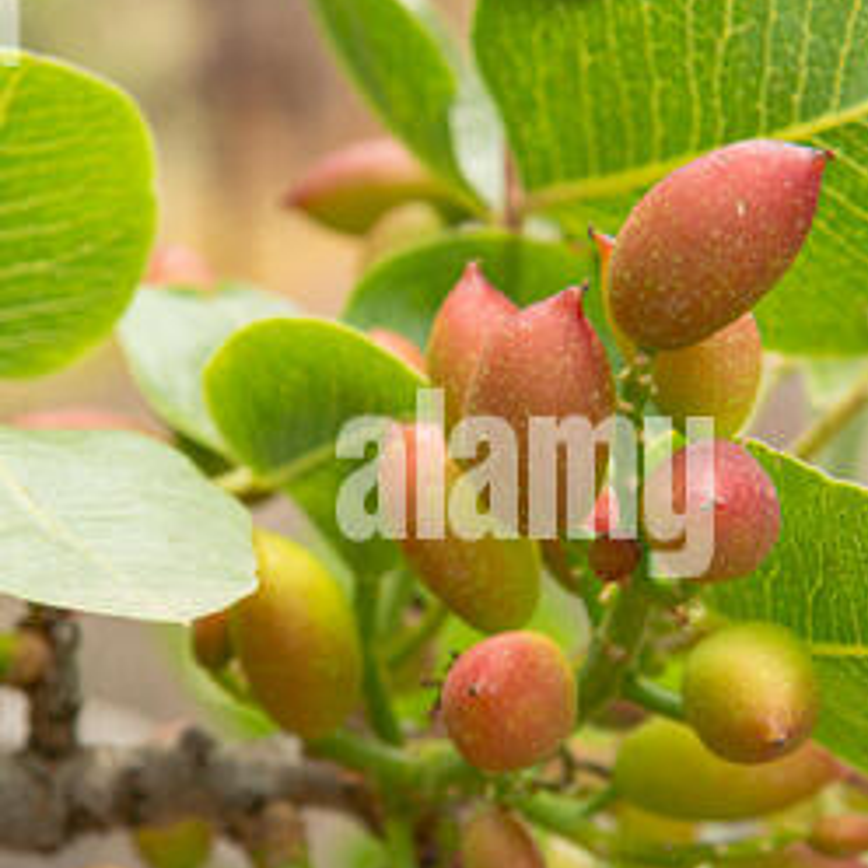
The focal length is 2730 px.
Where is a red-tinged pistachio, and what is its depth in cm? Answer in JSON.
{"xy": [540, 400], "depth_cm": 24.8}
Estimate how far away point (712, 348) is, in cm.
26.1
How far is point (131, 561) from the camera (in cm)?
25.6
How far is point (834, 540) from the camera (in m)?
0.262
